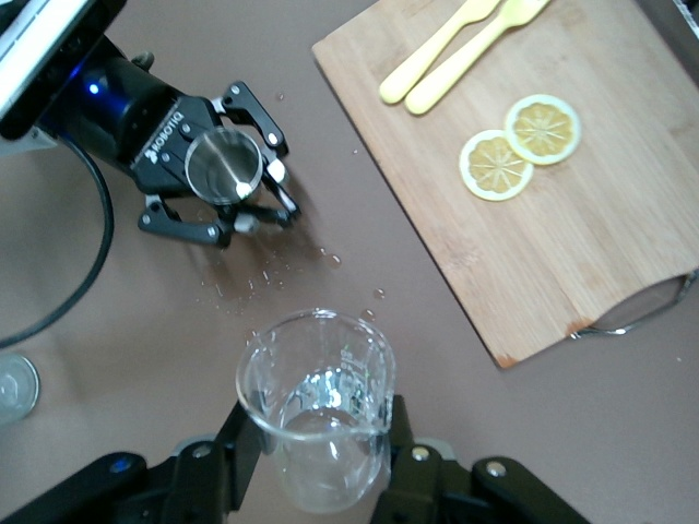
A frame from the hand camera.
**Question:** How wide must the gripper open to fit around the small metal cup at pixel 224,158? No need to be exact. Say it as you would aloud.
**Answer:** Forty-four millimetres

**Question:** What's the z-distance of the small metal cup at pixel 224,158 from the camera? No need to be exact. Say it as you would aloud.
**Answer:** Two hundred fifty-one millimetres

